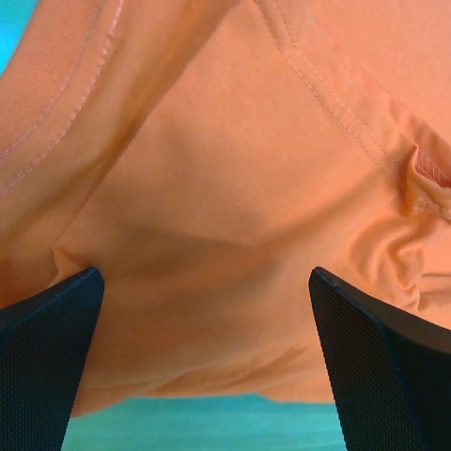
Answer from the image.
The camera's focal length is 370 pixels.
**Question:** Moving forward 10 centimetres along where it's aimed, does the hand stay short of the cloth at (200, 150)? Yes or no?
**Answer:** No.

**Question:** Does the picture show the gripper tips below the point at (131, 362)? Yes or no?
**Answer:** No.

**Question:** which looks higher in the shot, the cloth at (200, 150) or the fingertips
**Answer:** The cloth at (200, 150).

